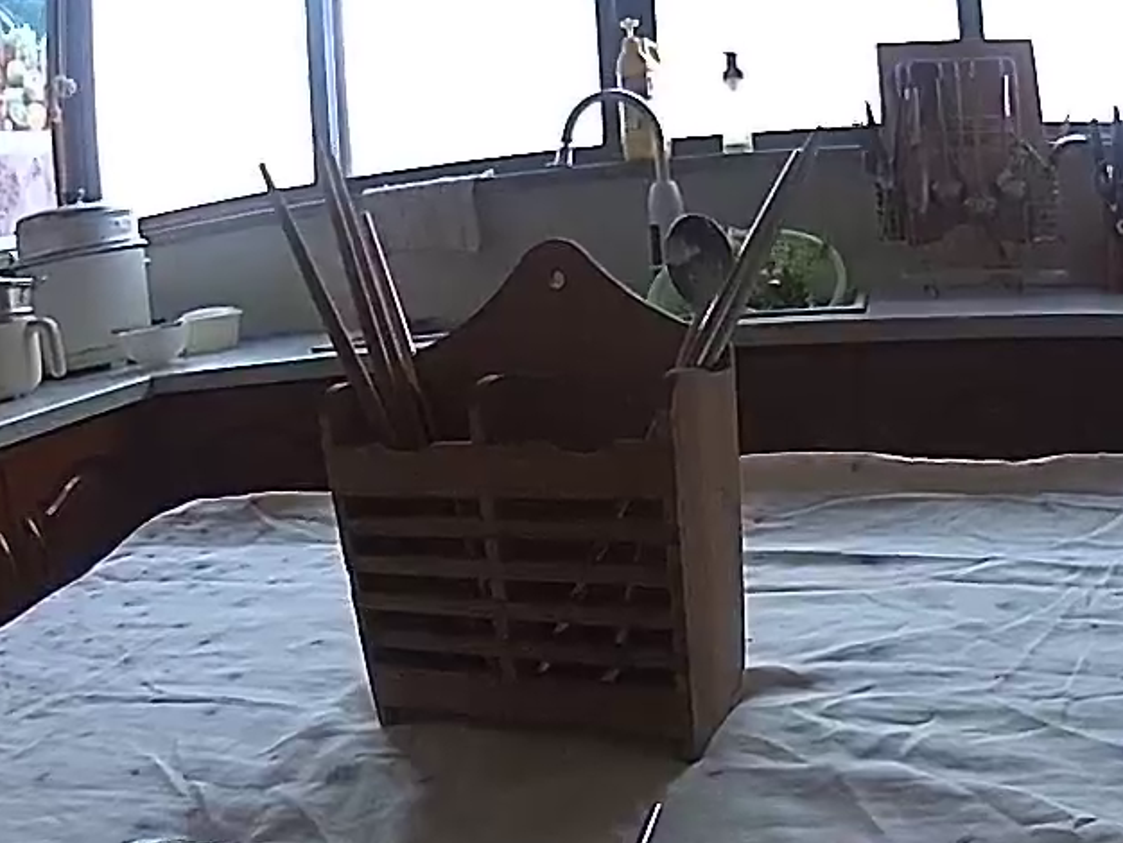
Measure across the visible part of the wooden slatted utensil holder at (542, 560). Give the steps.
Real size ≈ 18.8 cm
Edges: (523, 258), (540, 728)
Apparent size = √((540 - 523)² + (728 - 258)²) = 470 px
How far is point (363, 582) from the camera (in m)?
0.42
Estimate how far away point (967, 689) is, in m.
0.43
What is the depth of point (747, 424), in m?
1.44
